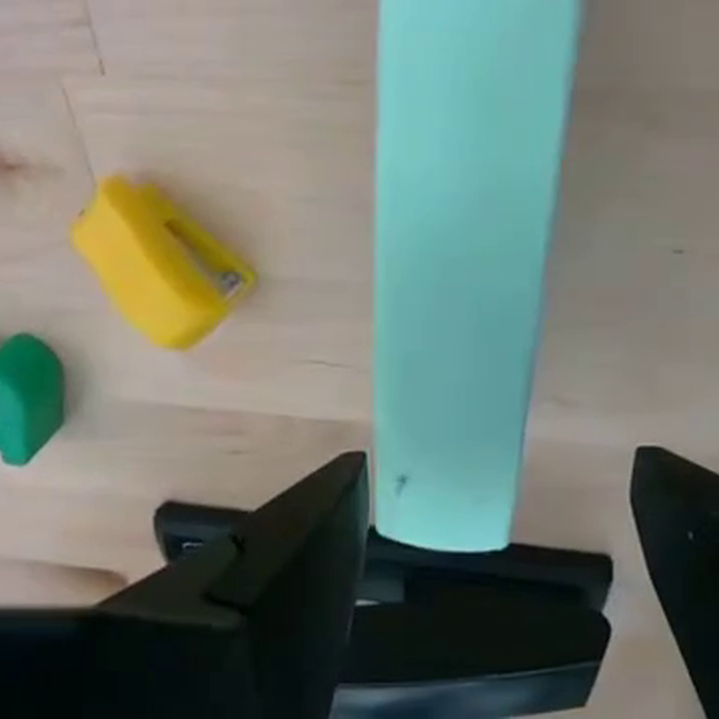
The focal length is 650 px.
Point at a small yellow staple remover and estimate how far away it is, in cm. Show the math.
Pixel: (174, 278)
Opposite edges: (86, 209), (220, 320)
Size in the image = √((220 − 86)² + (320 − 209)²) = 174 px
True size ≈ 3.7 cm
Distance = focal length × true size ÷ size in the image = 650 × 3.7 ÷ 174 = 13.8 cm
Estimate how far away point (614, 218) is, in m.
0.139
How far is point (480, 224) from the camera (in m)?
0.098
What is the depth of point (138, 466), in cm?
22.1
